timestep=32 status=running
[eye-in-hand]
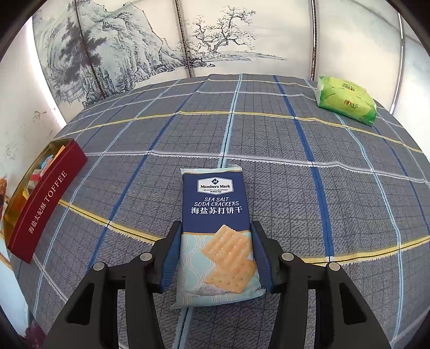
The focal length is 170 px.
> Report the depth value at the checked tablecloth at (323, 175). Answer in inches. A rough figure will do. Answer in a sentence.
The distance from the camera to the checked tablecloth at (323, 175) is 6 inches.
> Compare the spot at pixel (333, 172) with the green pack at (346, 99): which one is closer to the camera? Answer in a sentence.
Between the spot at pixel (333, 172) and the green pack at (346, 99), the lens is nearest to the spot at pixel (333, 172).
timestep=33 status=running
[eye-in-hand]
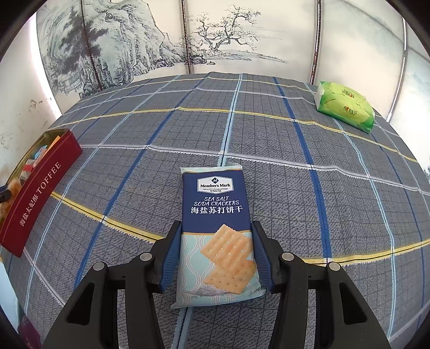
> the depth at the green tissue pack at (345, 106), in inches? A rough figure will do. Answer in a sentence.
From the look of it, the green tissue pack at (345, 106) is 9 inches from the camera.
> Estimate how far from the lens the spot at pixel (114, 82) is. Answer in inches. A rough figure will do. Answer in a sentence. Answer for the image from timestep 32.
The depth of the spot at pixel (114, 82) is 23 inches.
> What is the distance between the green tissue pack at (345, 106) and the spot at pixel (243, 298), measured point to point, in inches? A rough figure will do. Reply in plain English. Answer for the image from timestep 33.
Straight-line distance, the green tissue pack at (345, 106) to the spot at pixel (243, 298): 14 inches.
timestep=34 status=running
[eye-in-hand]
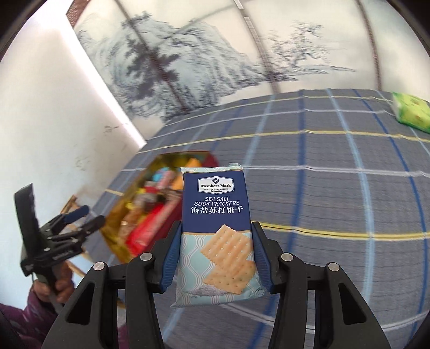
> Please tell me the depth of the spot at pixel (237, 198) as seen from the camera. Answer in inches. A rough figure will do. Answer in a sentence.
The spot at pixel (237, 198) has a depth from the camera of 5 inches.
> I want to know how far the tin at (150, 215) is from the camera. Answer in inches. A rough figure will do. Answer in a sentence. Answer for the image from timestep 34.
From the look of it, the tin at (150, 215) is 12 inches from the camera.
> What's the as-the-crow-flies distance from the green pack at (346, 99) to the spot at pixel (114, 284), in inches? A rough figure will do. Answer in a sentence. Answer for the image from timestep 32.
The Euclidean distance from the green pack at (346, 99) to the spot at pixel (114, 284) measures 16 inches.
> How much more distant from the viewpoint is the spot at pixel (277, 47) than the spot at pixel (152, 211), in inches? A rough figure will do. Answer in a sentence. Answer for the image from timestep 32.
Relative to the spot at pixel (152, 211), the spot at pixel (277, 47) is further back by 11 inches.
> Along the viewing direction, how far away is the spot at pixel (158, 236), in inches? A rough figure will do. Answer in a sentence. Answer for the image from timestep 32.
The camera is separated from the spot at pixel (158, 236) by 5 inches.
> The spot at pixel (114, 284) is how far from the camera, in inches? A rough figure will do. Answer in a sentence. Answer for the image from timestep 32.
Seen from the camera, the spot at pixel (114, 284) lies at a depth of 2 inches.
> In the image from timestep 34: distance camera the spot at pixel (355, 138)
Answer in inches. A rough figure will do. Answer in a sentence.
From the lens, the spot at pixel (355, 138) is about 9 inches away.
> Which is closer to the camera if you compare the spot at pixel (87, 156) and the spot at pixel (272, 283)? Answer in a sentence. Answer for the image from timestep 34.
Out of the spot at pixel (87, 156) and the spot at pixel (272, 283), closest to the camera is the spot at pixel (272, 283).
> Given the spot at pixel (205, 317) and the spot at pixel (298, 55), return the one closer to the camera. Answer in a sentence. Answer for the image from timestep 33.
Of the spot at pixel (205, 317) and the spot at pixel (298, 55), the lower depth value goes to the spot at pixel (205, 317).
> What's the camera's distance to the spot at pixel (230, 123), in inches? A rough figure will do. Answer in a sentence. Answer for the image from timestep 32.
Relative to the camera, the spot at pixel (230, 123) sits at a depth of 9 inches.
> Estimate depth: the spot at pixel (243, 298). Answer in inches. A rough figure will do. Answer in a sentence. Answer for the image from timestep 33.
The distance between the lens and the spot at pixel (243, 298) is 3 inches.
